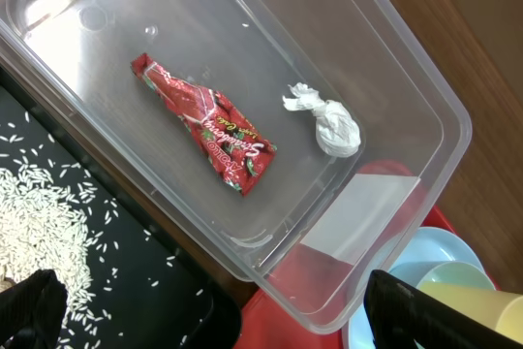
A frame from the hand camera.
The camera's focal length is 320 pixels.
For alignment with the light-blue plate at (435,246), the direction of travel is right.
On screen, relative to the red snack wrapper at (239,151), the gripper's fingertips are lower.
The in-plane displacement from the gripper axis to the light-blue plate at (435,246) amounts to 23cm right and 14cm down.
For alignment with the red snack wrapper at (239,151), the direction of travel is right.
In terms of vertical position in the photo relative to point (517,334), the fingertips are further up.
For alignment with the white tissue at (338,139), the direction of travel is right.
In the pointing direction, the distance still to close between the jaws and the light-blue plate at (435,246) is 19cm.
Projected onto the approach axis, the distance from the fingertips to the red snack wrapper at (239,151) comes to 17cm.
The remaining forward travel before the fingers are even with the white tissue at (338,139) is 19cm.
